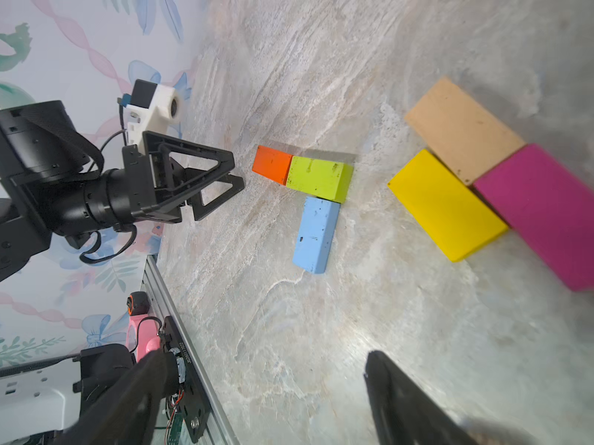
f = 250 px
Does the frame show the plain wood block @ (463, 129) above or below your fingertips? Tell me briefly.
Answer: In the frame, the plain wood block @ (463, 129) is above the fingertips.
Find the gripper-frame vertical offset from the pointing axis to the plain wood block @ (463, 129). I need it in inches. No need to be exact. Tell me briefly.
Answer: Shift 3 in up.
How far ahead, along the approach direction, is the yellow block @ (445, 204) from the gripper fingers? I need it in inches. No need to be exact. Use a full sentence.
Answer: Depth-wise, along the approach, the yellow block @ (445, 204) lies in front of the fingers by 3 in.
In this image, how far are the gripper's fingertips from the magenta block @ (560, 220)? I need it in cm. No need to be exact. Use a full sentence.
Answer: The magenta block @ (560, 220) is located 14 cm from the end effector's fingertips.
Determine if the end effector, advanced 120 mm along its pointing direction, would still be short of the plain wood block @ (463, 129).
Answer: No.
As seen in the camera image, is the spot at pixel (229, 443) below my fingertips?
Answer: Yes.
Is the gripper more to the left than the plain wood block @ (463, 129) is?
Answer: Yes.
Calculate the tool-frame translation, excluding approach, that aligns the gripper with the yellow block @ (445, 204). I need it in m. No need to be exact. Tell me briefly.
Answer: Go 0.10 m to the right and 0.03 m up.
